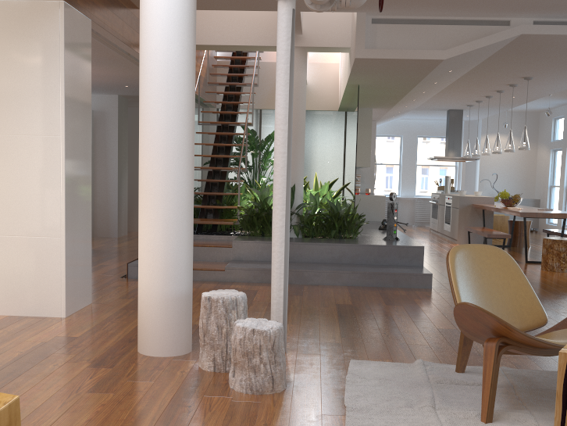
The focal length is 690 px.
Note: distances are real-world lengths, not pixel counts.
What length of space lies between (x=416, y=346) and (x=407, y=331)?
44 centimetres

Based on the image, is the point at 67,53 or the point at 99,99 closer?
the point at 67,53

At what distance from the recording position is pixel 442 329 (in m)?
5.02

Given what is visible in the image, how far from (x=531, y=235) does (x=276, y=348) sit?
12.2 m

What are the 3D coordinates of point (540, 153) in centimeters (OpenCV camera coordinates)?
(587, -135, 1593)

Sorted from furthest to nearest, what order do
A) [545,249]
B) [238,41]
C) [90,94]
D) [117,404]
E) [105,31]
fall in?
[545,249] > [238,41] > [105,31] > [90,94] > [117,404]

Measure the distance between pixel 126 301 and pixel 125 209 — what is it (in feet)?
21.0

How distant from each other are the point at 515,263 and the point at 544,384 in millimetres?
663

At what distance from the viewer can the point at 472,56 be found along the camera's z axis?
748 centimetres

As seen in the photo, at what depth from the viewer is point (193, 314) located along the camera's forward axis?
5.32 m

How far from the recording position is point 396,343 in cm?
454

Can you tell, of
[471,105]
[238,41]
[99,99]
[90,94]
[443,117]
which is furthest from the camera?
[443,117]

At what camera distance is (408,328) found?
5.02m

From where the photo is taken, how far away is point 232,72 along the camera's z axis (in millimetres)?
11323

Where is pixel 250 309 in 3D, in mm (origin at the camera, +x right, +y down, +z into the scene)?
(-270, 782, 5603)

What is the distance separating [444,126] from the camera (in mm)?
16716

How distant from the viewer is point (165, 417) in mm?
3025

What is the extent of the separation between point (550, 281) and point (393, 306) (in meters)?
2.69

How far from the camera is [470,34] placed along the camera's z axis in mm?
7007

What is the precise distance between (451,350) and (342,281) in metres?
2.62

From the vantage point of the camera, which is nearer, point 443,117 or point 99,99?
point 99,99

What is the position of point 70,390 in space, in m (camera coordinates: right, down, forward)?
(-1.05, 0.87, 3.38)

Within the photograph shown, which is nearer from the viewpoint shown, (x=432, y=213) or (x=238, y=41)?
(x=238, y=41)
